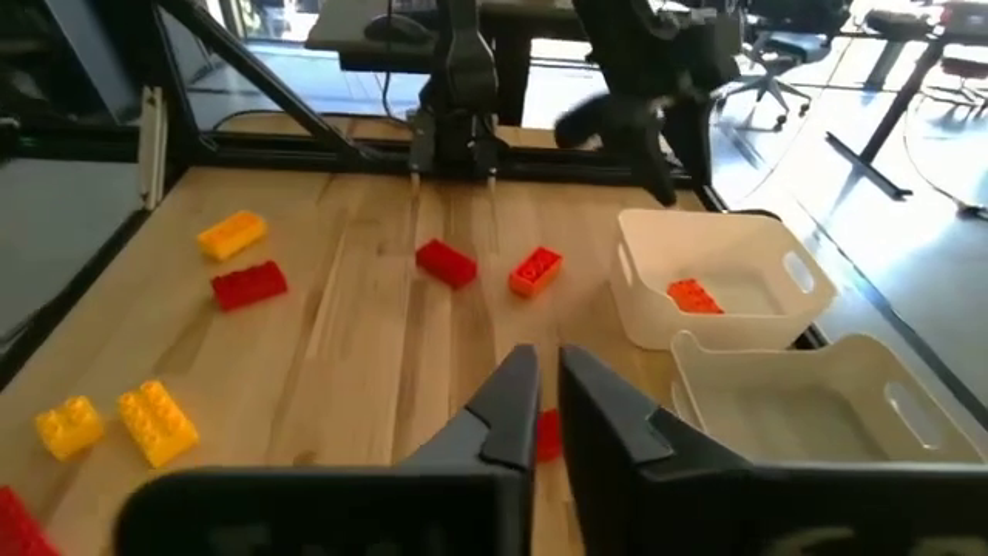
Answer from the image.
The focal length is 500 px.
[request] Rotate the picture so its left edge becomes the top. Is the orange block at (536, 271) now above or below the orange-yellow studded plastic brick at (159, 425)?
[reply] Below.
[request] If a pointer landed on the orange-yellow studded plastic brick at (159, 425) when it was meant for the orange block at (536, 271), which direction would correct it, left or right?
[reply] Right.
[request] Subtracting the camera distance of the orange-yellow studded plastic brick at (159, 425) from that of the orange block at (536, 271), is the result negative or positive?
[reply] Positive.
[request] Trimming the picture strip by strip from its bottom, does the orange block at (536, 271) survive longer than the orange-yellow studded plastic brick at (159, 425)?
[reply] Yes.
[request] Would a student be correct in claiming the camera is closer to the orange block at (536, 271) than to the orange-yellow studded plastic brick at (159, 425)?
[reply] No.
